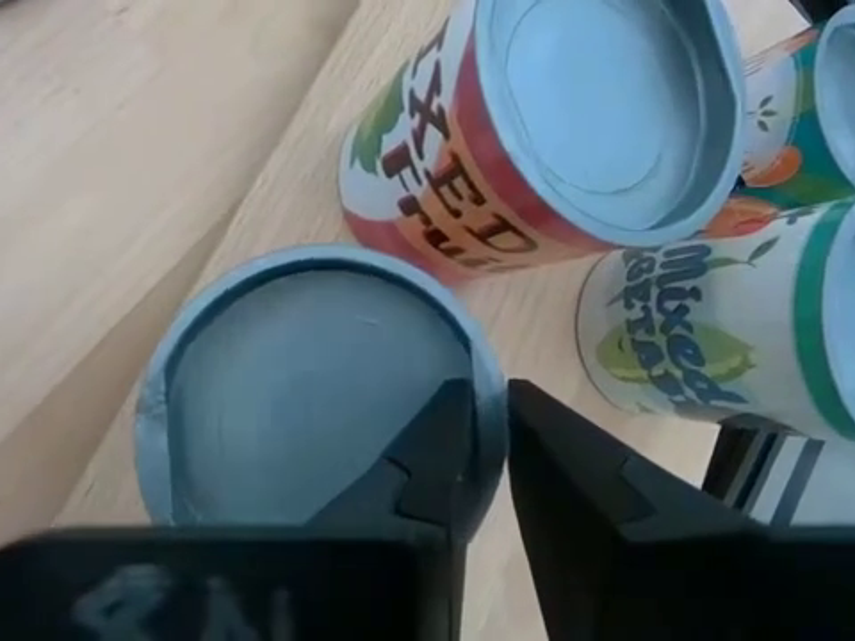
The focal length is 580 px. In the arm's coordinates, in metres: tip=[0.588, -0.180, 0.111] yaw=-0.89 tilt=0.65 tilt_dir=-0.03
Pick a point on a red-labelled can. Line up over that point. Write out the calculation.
Red-labelled can: at (570, 125)
Where the gripper would land: (480, 417)
Error right in the image ≈ 0.012 m
Error up in the image ≈ 0.055 m
Image right, in the arm's axes = (cos(yaw), sin(yaw)) = (cos(-0.89), sin(-0.89)) = (0.629, -0.777)
Image up, in the arm's axes = (-sin(yaw), cos(yaw)) = (0.777, 0.629)
Move = error right × image right + error up × image up = 0.012 × (0.629, -0.777) + 0.055 × (0.777, 0.629) = (0.050, 0.025) m
Target = tip + move = (0.588, -0.180) + (0.050, 0.025) = (0.638, -0.155) m
Length of the move = √(0.050² + 0.025²) = 0.056 m
Lined up to begin with (within 0.02 m)? 0.056 ≥ 0.02, so no
